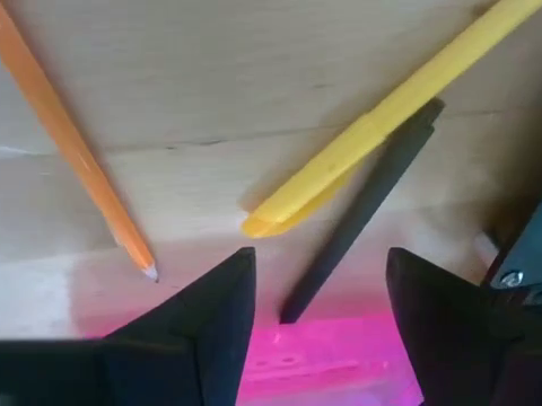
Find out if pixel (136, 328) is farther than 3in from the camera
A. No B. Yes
A
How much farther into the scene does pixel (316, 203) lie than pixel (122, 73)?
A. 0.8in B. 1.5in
B
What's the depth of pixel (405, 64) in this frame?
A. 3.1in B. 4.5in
B
